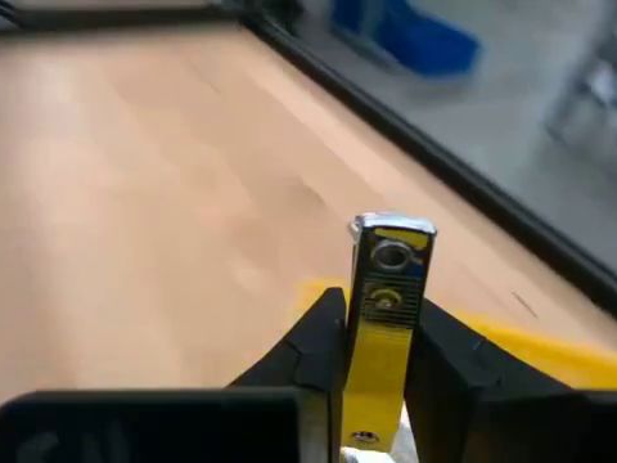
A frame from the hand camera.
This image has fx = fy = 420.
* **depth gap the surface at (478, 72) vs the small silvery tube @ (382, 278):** 3.0 m
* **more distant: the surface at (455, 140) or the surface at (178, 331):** The surface at (455, 140)
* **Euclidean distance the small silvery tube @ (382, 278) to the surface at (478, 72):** 3.4 m
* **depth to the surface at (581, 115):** 2.7 m
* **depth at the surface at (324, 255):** 0.3 m
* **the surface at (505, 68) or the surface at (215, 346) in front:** The surface at (215, 346)
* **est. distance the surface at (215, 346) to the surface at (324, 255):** 0.1 m
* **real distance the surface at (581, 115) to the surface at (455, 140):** 1.1 m
